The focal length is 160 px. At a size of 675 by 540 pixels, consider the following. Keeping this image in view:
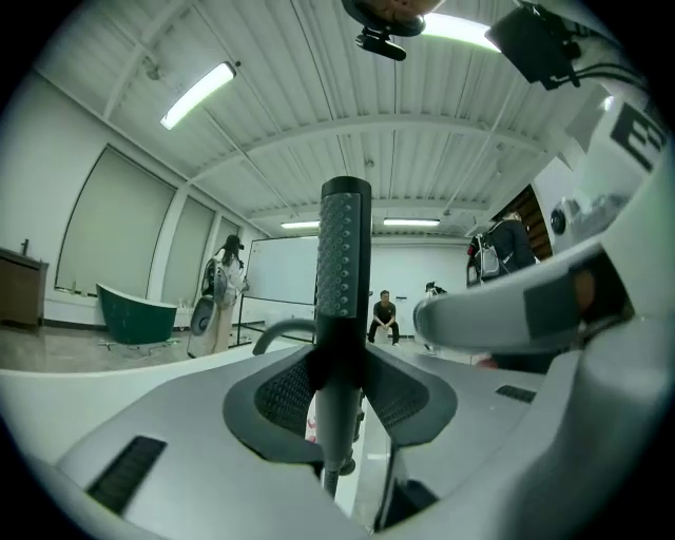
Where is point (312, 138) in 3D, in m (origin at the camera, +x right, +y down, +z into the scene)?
(-0.402, -1.989, 2.038)

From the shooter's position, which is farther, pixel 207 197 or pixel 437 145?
pixel 207 197

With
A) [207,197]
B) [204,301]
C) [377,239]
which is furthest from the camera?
[377,239]

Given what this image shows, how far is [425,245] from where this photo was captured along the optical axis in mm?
5172

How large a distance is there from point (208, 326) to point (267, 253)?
1542 mm

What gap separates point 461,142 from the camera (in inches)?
75.56

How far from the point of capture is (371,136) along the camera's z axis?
84.90 inches

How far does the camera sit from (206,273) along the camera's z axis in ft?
6.317

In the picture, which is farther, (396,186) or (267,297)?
(396,186)

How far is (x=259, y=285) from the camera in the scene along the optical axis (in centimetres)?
266.5

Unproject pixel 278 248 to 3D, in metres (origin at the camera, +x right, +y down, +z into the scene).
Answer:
(-1.064, -0.348, 2.719)

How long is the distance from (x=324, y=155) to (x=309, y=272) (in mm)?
2162

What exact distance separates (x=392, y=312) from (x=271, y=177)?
14.480 feet

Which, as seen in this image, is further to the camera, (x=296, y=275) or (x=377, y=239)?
(x=377, y=239)

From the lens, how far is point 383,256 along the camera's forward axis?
5392 mm

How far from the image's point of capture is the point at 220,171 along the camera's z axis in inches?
105.39

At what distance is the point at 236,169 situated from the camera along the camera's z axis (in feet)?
8.891

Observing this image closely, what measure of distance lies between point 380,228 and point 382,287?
1993mm

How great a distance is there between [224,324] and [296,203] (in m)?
3.390

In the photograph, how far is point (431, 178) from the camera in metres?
2.923

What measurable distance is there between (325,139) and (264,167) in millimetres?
1405

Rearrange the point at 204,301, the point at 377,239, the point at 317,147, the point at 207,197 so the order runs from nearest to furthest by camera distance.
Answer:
the point at 204,301 → the point at 317,147 → the point at 207,197 → the point at 377,239

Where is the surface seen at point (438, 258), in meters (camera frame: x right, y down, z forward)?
(3.461, -0.313, 5.029)
